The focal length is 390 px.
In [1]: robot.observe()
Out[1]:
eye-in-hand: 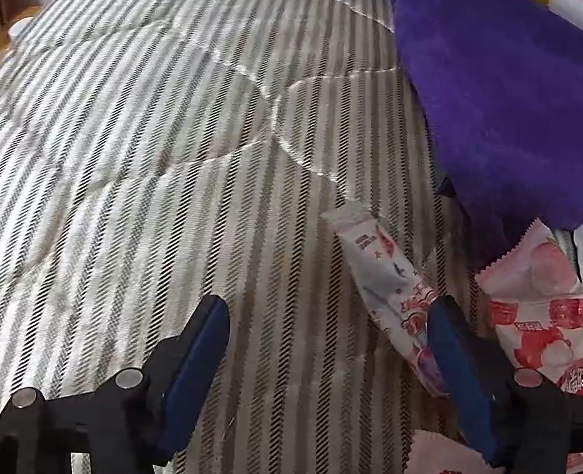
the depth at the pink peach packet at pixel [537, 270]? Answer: 13.5 centimetres
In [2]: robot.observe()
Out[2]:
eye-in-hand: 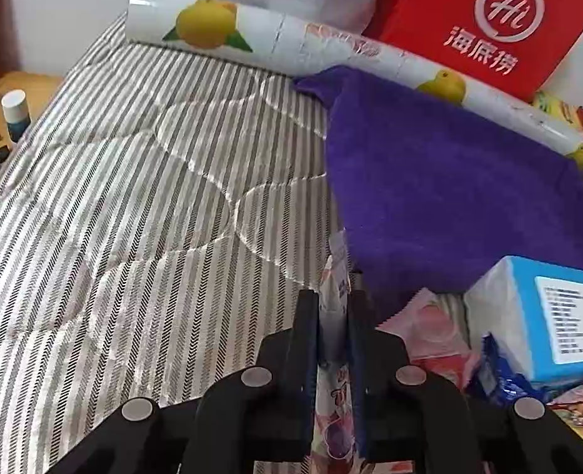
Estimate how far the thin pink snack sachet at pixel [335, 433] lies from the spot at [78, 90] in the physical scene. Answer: 31.2 centimetres
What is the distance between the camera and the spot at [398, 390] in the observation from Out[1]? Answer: 13.3 centimetres
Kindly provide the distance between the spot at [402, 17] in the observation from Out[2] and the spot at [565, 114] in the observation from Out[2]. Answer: 33.8 centimetres
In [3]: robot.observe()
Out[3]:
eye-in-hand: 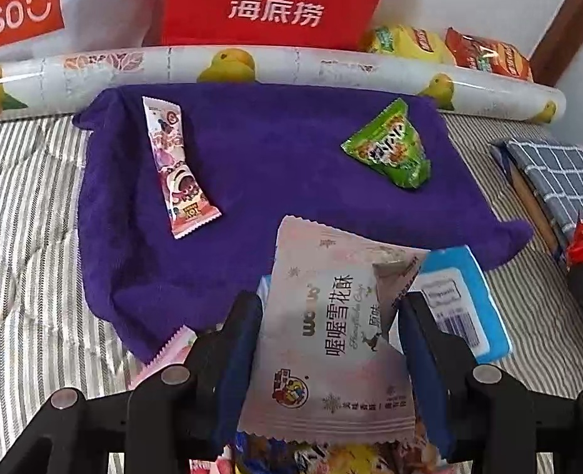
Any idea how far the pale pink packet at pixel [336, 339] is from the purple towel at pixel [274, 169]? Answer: 24.3 centimetres
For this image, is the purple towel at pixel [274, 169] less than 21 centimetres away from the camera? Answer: No
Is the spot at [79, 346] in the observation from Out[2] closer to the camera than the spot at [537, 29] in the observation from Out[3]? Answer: Yes
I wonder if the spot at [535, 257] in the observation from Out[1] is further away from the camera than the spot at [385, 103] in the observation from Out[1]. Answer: No
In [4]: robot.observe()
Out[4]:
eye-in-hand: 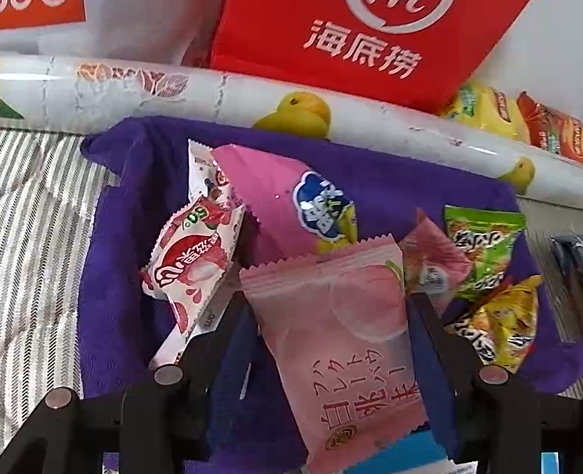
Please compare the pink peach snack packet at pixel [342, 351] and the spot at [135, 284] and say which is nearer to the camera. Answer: The pink peach snack packet at pixel [342, 351]
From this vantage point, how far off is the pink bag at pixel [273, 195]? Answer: 18.4 centimetres
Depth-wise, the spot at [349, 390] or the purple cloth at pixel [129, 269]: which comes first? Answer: The spot at [349, 390]
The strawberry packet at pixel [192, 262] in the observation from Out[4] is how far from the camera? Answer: 18.2 centimetres
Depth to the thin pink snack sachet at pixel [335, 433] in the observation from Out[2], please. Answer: 11.2 centimetres
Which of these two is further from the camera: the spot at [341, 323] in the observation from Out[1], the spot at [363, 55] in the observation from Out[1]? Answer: The spot at [363, 55] in the observation from Out[1]
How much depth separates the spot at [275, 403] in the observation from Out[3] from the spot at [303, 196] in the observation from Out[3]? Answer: 22.0 centimetres
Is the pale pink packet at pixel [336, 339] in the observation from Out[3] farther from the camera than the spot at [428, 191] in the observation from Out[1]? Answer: No
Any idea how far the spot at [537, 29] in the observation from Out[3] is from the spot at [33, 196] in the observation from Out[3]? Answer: 83.3 centimetres
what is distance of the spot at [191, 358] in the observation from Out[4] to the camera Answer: 8.5 centimetres
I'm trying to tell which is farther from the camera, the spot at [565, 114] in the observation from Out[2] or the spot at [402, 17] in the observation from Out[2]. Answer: The spot at [565, 114] in the observation from Out[2]
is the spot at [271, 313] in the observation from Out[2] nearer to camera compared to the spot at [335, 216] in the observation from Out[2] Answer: Yes
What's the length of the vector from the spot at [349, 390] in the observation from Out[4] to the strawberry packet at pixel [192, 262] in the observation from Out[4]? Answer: 10.1 centimetres
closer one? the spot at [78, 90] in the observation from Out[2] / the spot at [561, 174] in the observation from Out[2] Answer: The spot at [78, 90] in the observation from Out[2]
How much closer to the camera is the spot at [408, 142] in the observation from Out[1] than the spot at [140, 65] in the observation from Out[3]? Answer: 11.4 centimetres
